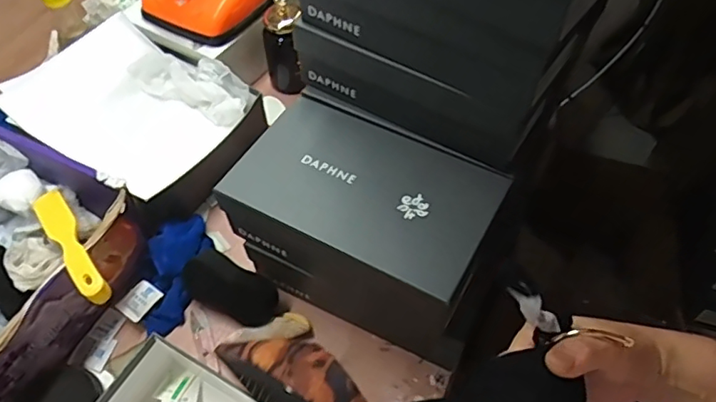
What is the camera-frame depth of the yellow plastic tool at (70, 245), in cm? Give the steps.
Opposite edges: (44, 193), (99, 305)
Actual span across the line of sight ~ 15.2 cm
Apparent span = sqrt((99 - 44)**2 + (305 - 193)**2) = 125 px
Focal length ~ 560 px
Depth = focal length * actual span / apparent span = 560 * 15.2 / 125 = 68.1 cm
